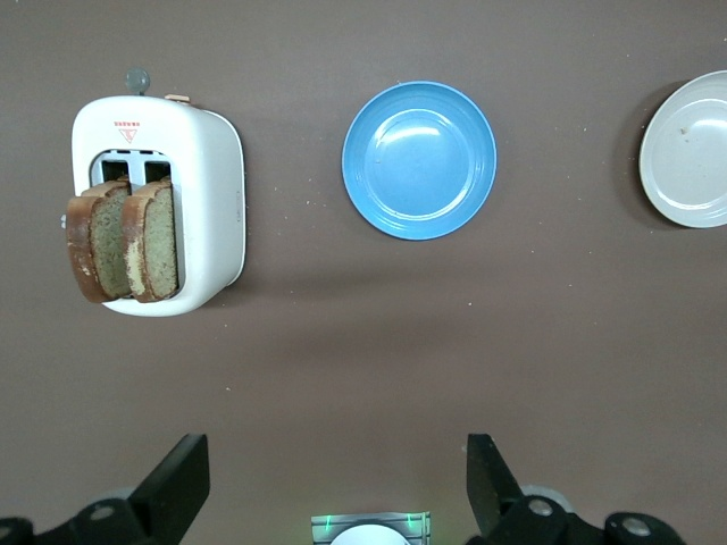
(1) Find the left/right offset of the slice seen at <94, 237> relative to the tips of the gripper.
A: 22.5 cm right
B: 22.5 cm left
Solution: B
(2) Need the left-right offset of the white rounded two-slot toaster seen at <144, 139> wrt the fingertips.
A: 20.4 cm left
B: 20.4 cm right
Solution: A
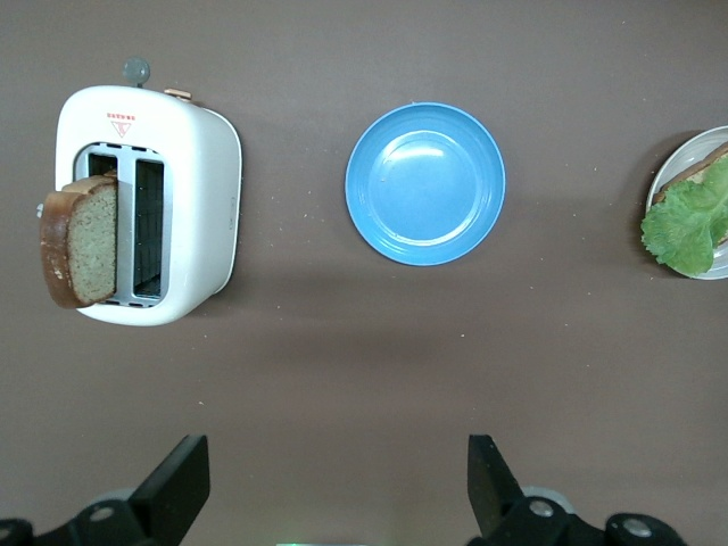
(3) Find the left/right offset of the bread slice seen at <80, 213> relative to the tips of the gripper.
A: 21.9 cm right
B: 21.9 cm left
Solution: B
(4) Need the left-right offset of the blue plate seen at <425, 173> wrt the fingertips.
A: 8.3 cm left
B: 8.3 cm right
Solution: B
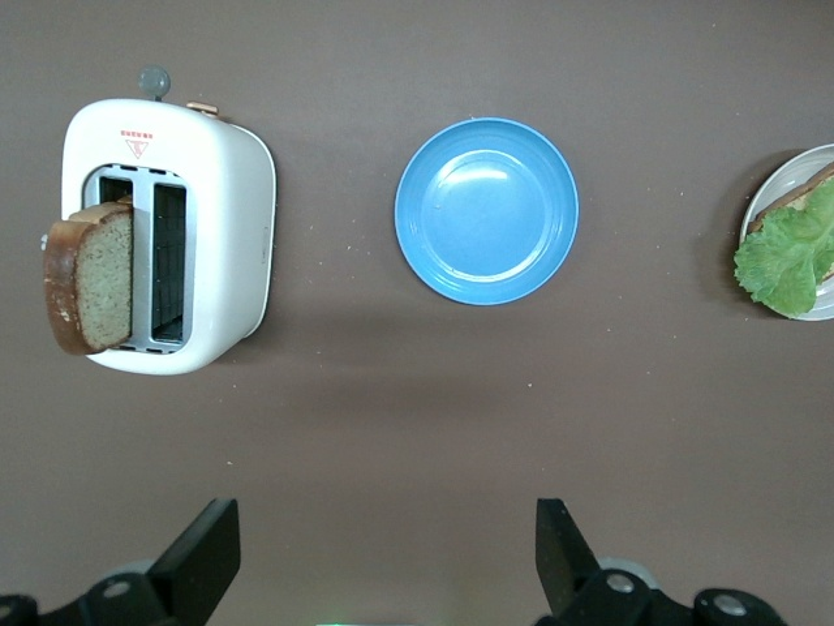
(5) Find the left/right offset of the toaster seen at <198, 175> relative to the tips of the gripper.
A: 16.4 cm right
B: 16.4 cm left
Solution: B
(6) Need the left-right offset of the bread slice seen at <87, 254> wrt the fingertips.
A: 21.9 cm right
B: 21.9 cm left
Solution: B
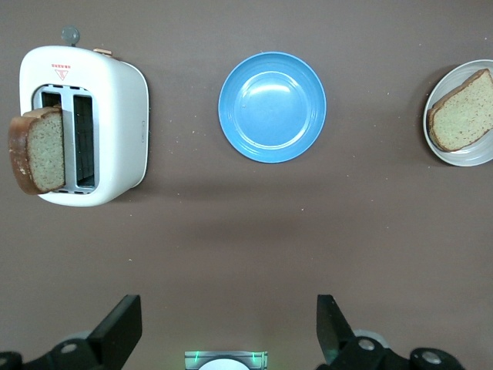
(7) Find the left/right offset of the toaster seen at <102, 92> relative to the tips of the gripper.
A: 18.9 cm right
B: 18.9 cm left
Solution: B
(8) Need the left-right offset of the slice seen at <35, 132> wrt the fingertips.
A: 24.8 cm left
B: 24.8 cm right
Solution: A
